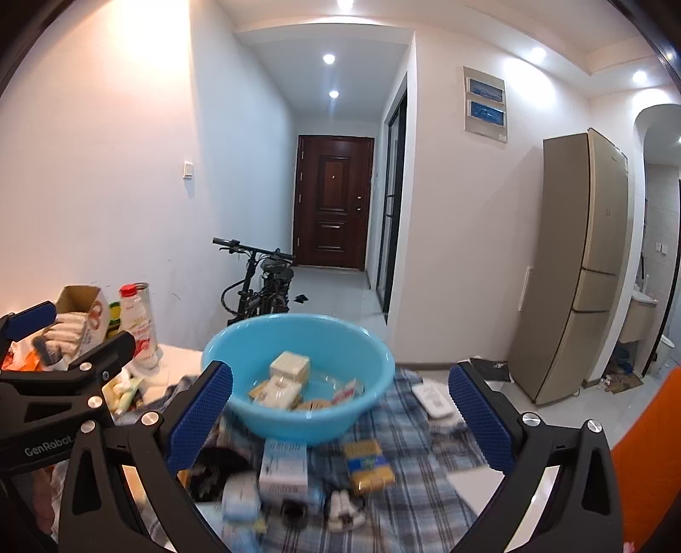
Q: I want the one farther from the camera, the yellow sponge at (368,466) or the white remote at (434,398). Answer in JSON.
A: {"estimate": "white remote"}
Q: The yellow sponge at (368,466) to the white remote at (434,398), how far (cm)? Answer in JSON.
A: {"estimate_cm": 22.0}
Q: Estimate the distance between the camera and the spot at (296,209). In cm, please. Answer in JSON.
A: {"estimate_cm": 392.8}
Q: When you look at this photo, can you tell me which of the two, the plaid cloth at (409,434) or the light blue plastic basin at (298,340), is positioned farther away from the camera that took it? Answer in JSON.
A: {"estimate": "light blue plastic basin"}
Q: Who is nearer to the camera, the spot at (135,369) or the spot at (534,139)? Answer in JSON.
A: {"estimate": "spot at (135,369)"}
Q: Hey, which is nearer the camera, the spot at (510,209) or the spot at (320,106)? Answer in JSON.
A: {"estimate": "spot at (510,209)"}
